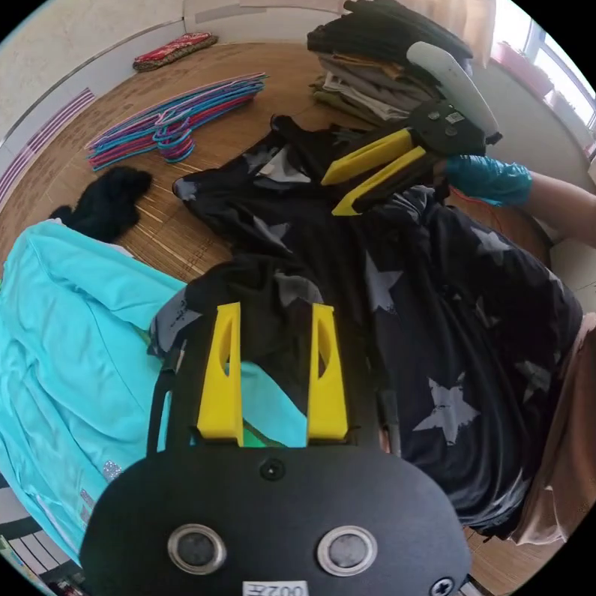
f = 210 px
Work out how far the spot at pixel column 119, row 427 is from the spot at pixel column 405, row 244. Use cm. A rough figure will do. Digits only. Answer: 42
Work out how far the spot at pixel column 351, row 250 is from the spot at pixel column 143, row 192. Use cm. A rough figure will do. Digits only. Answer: 40
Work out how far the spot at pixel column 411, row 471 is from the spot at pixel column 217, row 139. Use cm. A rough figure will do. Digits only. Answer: 56
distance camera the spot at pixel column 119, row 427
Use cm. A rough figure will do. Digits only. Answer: 14
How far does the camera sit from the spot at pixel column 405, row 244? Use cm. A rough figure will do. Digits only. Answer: 28
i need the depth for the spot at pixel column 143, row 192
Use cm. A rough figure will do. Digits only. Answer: 31
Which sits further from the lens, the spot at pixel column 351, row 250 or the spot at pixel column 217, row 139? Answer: spot at pixel column 217, row 139
